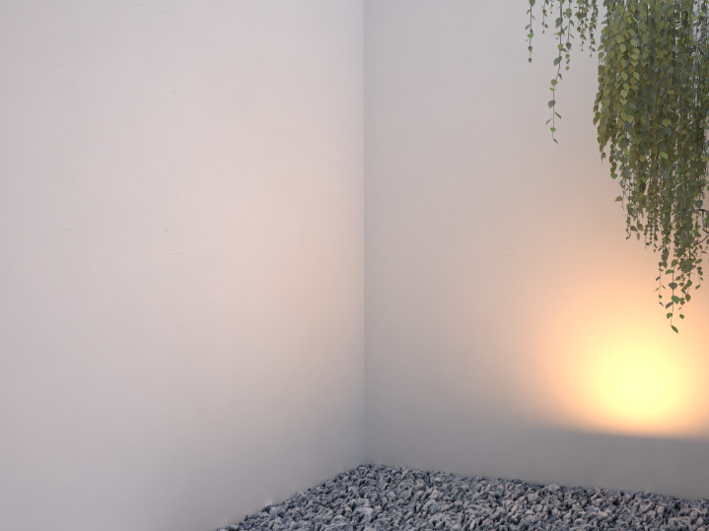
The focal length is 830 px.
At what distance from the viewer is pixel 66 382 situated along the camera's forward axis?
3127 mm

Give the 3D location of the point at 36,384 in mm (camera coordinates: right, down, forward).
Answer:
(-971, 397, 3041)

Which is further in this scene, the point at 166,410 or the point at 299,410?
the point at 299,410

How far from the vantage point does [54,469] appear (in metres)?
3.09

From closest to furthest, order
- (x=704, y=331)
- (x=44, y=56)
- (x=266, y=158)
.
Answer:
(x=44, y=56) → (x=704, y=331) → (x=266, y=158)

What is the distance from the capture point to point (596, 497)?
12.4 ft

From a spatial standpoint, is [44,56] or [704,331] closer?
[44,56]

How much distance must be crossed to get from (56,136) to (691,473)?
2888mm

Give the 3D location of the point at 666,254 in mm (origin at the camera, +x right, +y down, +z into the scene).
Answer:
(1287, -65, 3371)

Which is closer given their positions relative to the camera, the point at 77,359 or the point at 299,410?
the point at 77,359

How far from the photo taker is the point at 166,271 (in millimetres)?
3484

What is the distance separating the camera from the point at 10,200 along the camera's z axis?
9.77ft

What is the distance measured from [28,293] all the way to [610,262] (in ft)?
7.63

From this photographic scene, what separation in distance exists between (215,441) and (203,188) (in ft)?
3.38

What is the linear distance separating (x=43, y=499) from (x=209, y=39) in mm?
1808

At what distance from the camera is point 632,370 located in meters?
3.80

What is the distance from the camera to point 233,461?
3784 mm

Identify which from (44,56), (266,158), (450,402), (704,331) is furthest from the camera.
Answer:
(450,402)

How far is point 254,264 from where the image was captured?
3890 mm

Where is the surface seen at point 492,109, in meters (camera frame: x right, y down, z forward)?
(0.65, -0.77, 4.18)

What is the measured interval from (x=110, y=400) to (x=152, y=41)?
4.24 feet

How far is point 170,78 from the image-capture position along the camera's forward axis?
350 centimetres

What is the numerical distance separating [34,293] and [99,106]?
0.67m
